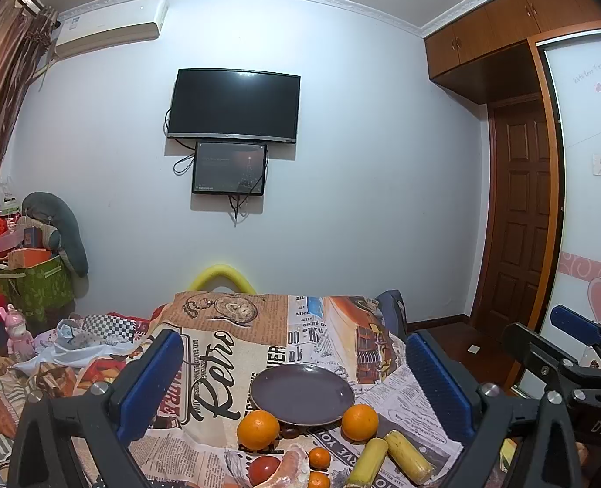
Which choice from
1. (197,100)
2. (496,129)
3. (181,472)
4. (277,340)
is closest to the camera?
(181,472)

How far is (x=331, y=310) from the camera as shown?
800mm

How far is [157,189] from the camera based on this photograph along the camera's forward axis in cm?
133.2

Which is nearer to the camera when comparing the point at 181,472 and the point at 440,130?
the point at 181,472

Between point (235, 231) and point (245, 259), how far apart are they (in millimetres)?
176

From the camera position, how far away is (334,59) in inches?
57.48

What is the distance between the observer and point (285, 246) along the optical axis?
5.170 feet

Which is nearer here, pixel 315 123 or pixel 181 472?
pixel 181 472

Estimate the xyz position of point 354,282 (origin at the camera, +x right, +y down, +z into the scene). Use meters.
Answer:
(0.356, 0.252, 1.731)

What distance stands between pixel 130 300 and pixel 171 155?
2.936ft

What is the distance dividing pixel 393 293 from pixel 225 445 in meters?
1.52

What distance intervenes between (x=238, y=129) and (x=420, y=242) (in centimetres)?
144.8

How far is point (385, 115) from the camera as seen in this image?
161.0 centimetres

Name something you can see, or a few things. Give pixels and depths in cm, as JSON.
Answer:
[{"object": "empty dark plate", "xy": [300, 393], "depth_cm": 45.4}, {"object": "peeled pomelo wedge", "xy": [280, 484], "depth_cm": 21.9}, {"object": "tomato", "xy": [263, 469], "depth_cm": 24.2}]

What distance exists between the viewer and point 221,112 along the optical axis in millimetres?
1294

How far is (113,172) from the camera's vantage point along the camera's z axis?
4.060 feet

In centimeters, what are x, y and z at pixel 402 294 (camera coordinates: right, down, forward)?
(76.1, 37.0, 186.6)

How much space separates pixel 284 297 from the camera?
34.89 inches
